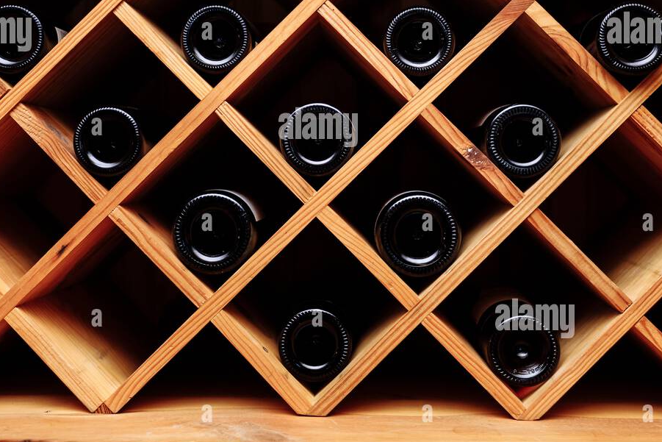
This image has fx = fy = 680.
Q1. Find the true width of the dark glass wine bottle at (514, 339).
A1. 64 mm

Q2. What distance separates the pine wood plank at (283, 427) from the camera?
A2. 623 mm

